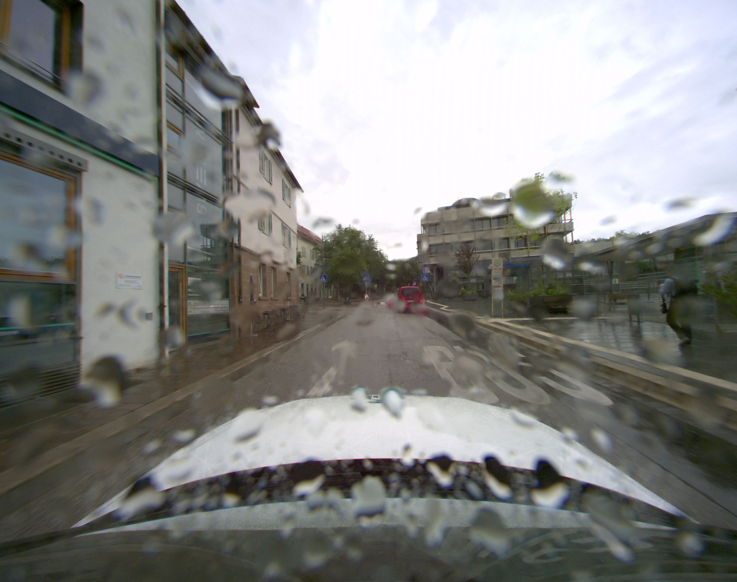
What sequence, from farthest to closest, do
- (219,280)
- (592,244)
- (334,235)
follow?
(592,244)
(334,235)
(219,280)

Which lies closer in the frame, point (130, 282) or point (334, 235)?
point (130, 282)

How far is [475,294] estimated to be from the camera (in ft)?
99.8

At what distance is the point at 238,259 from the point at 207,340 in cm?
295

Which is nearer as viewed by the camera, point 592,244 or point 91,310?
point 91,310

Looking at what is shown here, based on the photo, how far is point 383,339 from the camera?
8751mm

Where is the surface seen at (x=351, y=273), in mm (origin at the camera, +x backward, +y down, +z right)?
(-33310, -2080, -1930)

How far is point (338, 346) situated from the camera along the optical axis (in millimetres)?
7837

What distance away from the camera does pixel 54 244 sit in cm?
489

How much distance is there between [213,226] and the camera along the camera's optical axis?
945 centimetres

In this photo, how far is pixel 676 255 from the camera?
30.9 feet

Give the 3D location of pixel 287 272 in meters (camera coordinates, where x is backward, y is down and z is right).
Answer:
(-16.27, -1.07, -4.69)

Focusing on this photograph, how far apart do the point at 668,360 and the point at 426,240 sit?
4317 cm

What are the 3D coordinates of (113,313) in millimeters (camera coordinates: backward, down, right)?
(-5360, 425, -4797)

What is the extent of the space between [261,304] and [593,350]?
11237mm

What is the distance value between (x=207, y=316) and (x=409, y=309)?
12.6 meters

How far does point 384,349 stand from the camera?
733 cm

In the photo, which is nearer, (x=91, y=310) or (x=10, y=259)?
(x=10, y=259)

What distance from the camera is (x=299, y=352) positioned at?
706 centimetres

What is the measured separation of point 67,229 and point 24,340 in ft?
6.56

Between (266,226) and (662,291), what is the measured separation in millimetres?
13877

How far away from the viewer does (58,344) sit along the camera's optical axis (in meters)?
4.58

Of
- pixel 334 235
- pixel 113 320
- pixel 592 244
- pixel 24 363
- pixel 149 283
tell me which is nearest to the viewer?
pixel 24 363
